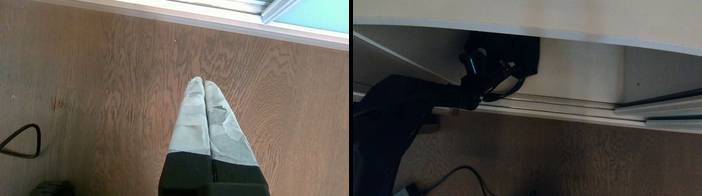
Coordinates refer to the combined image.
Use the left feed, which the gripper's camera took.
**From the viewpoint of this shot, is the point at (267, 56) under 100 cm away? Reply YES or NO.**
YES.

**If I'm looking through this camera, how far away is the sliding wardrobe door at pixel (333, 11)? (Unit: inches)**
Roughly 14.4 in.

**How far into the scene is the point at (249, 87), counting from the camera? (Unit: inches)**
Roughly 22.1 in.

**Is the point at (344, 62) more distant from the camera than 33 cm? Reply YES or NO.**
YES.

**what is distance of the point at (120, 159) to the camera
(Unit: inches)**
Roughly 23.3 in.

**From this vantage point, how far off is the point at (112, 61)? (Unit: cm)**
Roughly 57.3 cm.

